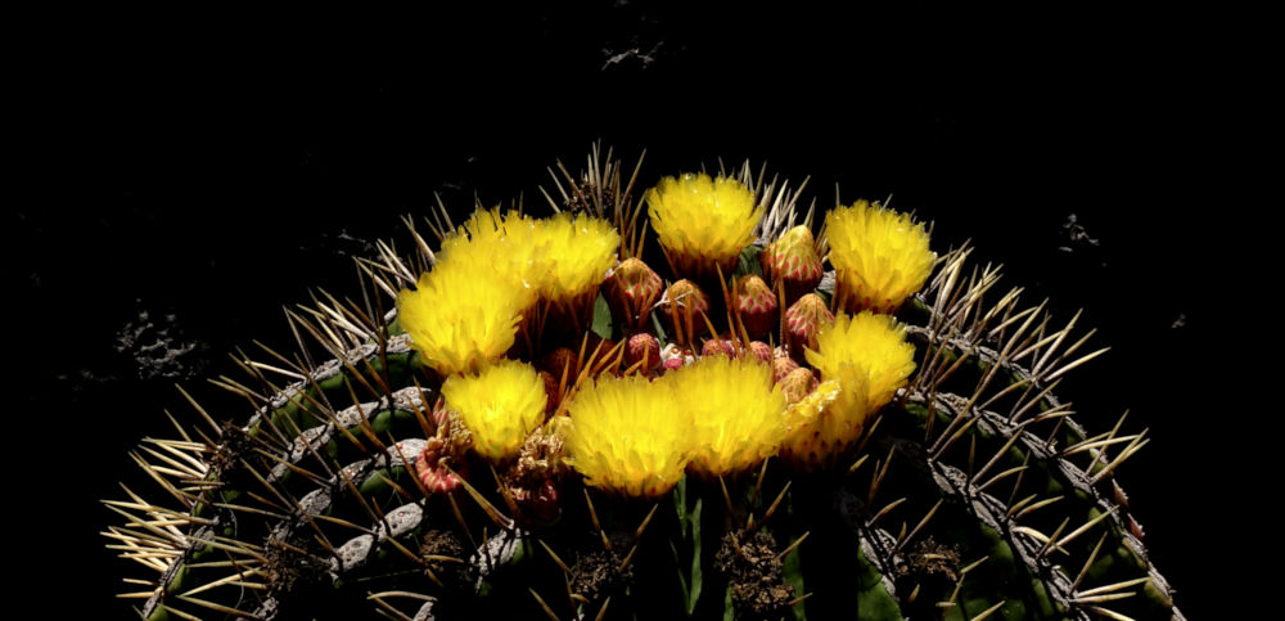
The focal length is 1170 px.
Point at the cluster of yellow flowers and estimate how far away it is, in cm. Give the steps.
Pixel: (682, 387)
Edge pixels: (413, 341), (902, 337)
Span in the image = sqrt((902 - 413)**2 + (341 - 337)**2) = 489 px
Physical span ~ 16.5 cm
Distance = focal length * physical span / span in the image = 1170 * 16.5 / 489 = 39.5 cm
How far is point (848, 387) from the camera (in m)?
0.381
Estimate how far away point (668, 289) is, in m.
0.449
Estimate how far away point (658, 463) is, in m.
0.359
